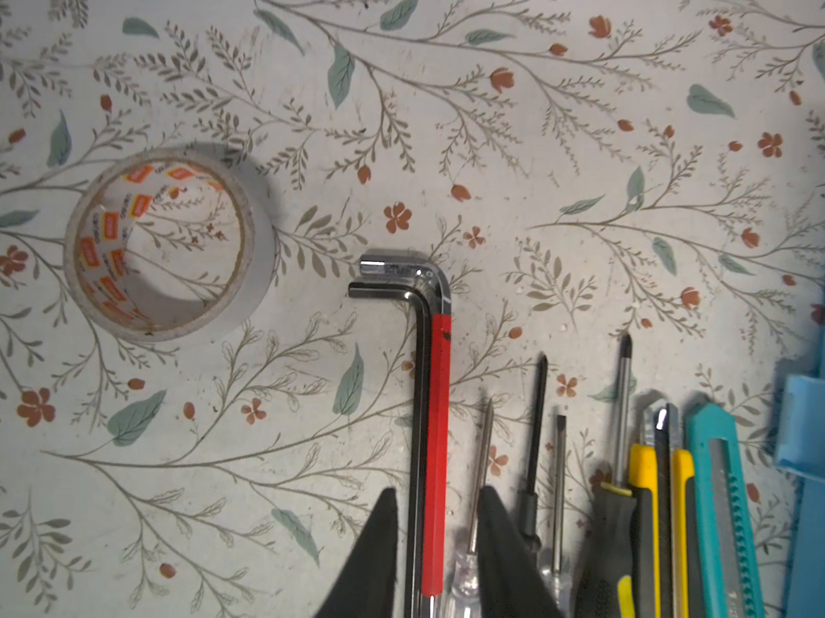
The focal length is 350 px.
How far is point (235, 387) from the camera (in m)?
0.183
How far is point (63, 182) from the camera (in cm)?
19.3
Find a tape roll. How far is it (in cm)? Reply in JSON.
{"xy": [169, 243], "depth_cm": 19.1}
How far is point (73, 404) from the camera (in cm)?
17.8
